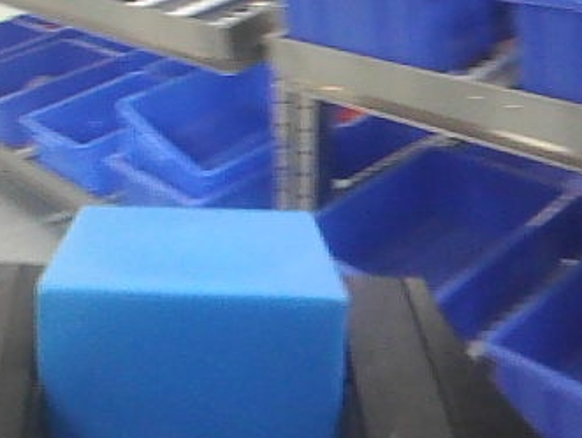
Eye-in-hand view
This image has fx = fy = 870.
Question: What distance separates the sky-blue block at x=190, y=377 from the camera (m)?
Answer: 0.094 meters

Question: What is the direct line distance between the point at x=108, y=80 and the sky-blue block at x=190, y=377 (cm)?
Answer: 239.7 centimeters

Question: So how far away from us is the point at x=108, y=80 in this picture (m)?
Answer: 2.401 meters

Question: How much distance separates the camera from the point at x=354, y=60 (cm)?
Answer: 135.6 centimeters

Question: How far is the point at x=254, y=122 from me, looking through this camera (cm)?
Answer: 211.0 centimeters

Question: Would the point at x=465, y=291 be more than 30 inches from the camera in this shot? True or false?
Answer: true

